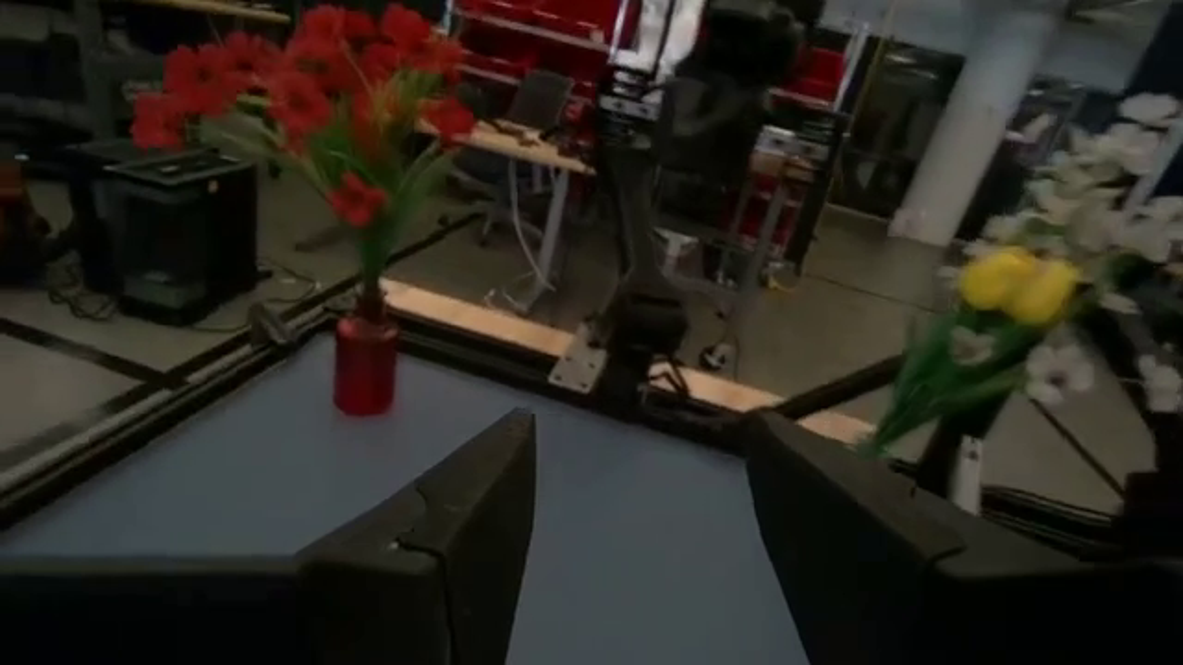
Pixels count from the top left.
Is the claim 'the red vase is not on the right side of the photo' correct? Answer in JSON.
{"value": "yes"}
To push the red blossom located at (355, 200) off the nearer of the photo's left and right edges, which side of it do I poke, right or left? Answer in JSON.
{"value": "right"}
